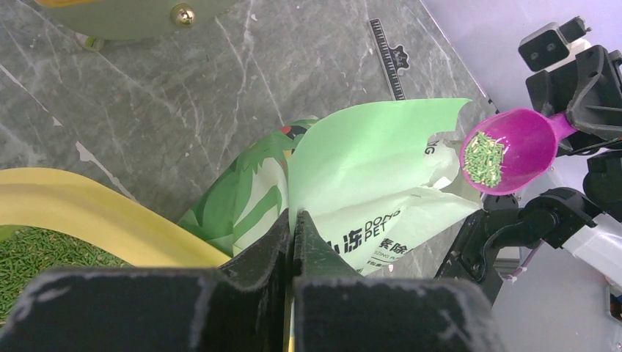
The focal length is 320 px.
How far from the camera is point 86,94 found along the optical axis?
308mm

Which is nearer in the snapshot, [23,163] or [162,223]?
[162,223]

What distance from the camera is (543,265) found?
0.621 m

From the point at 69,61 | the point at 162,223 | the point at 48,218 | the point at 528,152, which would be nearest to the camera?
the point at 48,218

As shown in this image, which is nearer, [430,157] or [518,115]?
[430,157]

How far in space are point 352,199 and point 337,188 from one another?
17 millimetres

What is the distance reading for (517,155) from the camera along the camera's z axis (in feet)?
0.897

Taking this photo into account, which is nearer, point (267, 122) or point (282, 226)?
point (282, 226)

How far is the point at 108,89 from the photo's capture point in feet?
1.046

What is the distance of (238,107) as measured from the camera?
15.03 inches

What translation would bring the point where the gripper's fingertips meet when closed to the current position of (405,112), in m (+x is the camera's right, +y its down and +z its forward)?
(0.053, -0.050, 0.007)

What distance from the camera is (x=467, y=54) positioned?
666mm

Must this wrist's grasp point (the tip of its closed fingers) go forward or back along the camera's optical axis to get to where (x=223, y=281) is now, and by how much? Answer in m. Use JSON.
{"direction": "back", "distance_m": 0.110}

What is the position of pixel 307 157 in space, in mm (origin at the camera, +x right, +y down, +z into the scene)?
(-1, -9, 137)

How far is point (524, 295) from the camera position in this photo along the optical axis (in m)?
0.574

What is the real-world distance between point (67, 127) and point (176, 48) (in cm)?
14.1

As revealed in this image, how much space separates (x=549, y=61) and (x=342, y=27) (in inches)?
11.03

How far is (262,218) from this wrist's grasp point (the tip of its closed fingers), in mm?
90

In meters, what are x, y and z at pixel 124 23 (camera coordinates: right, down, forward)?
(-0.167, -0.139, 0.281)

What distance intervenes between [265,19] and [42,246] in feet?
1.170

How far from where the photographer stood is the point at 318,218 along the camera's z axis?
15.8 cm

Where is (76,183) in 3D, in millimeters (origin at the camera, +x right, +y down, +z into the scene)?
(-162, 4, 217)

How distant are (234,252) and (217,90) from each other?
0.700 feet

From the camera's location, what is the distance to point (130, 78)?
33.1 cm

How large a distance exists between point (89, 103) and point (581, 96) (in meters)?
0.469

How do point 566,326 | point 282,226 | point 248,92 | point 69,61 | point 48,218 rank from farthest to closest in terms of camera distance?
point 566,326 > point 248,92 > point 69,61 > point 48,218 > point 282,226

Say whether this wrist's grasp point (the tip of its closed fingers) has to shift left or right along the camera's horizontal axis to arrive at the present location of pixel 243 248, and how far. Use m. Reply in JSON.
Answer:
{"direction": "left", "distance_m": 0.044}
